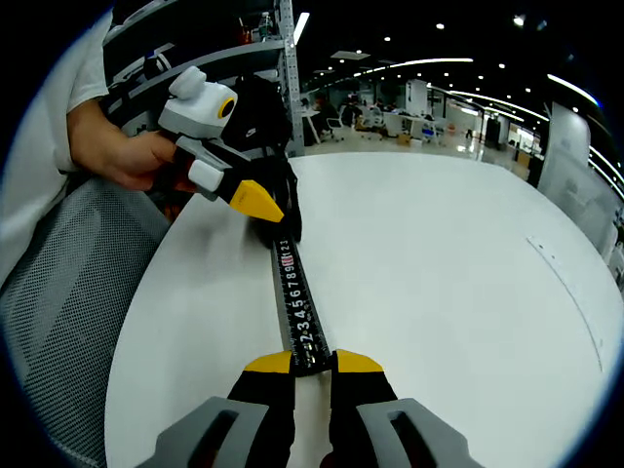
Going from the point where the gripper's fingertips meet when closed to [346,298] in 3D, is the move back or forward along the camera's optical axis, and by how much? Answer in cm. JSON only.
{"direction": "forward", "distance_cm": 4.1}

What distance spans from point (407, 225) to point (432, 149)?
422.3 centimetres

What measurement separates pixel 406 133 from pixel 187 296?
15.550ft

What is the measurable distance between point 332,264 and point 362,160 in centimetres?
34.5

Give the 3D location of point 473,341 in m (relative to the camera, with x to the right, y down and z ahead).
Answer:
(0.130, 0.079, 0.119)

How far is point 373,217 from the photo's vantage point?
25.6 cm

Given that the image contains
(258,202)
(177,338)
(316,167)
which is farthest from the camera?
(316,167)

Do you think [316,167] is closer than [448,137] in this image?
Yes

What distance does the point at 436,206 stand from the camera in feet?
0.91

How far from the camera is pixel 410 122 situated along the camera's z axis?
3.49 meters

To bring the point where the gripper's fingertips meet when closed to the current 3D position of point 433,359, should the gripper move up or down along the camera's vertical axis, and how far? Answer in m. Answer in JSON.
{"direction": "down", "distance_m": 0.021}

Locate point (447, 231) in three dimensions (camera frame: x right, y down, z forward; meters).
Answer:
(0.170, -0.019, 0.228)

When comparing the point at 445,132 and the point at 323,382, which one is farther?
the point at 445,132

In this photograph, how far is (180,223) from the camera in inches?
11.60

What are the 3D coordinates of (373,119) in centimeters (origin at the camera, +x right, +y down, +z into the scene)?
(136.8, -294.7, 402.2)

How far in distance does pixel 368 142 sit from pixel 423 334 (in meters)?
4.07

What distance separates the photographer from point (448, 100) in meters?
3.44

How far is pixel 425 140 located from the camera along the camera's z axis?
140.64 inches

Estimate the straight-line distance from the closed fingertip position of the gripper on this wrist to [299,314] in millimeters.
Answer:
23

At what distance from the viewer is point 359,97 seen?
14.260 feet

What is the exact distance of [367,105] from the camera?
420.2 centimetres

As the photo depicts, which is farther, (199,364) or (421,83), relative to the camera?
(421,83)

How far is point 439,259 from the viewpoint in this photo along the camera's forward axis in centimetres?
19.1

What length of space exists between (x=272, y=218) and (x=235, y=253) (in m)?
0.07

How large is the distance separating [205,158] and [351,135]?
4.68 meters

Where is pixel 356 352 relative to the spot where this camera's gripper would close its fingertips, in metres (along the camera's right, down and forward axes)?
(0.025, 0.013, 0.005)

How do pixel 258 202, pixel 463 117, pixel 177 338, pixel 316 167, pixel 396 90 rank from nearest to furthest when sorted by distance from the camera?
pixel 177 338 → pixel 258 202 → pixel 316 167 → pixel 463 117 → pixel 396 90
